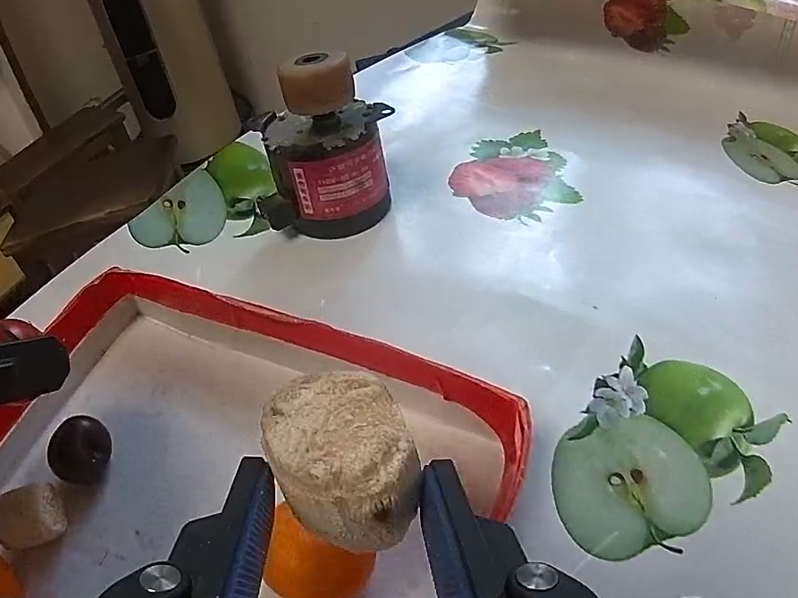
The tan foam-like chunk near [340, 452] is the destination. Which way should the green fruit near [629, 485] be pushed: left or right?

Left

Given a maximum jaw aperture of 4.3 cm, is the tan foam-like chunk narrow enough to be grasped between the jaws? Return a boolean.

True

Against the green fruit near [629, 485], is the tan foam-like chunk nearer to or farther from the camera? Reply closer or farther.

Closer

